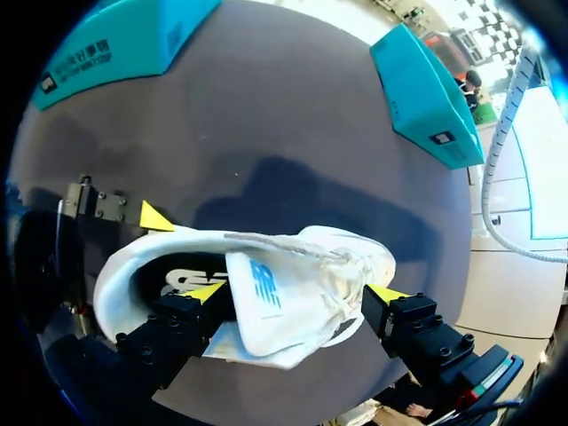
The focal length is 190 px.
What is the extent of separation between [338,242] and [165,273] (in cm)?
15.7

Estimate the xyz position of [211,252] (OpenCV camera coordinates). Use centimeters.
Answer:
(-5.1, 2.1, 10.4)

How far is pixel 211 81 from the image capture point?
0.174 m

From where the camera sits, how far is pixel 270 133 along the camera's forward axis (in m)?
0.205

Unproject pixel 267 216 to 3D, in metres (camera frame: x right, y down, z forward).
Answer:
(-0.031, -0.001, 0.200)

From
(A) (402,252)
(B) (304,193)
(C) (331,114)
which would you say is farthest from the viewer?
(A) (402,252)

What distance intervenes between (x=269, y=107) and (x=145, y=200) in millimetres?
182

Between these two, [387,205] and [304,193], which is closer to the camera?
[304,193]

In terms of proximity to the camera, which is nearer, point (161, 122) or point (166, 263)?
point (166, 263)

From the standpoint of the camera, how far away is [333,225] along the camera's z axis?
235 millimetres

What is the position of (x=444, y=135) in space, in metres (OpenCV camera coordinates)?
(0.314, -0.176, 0.275)

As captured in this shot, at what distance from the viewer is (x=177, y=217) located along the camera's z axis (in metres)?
0.161

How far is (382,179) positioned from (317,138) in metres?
0.130

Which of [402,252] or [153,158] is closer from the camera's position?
[153,158]

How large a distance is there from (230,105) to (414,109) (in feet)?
1.035

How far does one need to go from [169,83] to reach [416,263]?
518 mm

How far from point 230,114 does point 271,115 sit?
51 millimetres

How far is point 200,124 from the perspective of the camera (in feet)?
0.561

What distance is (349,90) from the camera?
0.877 ft

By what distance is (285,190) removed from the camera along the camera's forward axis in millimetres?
210

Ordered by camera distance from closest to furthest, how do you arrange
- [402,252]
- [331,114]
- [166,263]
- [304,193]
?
[166,263]
[304,193]
[331,114]
[402,252]

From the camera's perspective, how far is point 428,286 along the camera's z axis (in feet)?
1.148

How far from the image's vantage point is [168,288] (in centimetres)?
11.6
